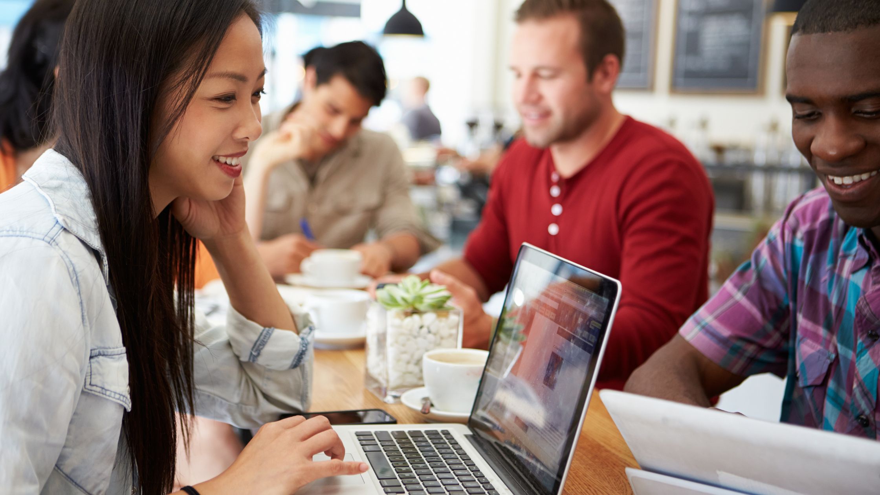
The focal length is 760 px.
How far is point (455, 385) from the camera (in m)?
1.06
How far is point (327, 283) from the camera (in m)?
1.88
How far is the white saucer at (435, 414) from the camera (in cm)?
105.1
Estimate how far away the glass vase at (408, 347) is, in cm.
115.6
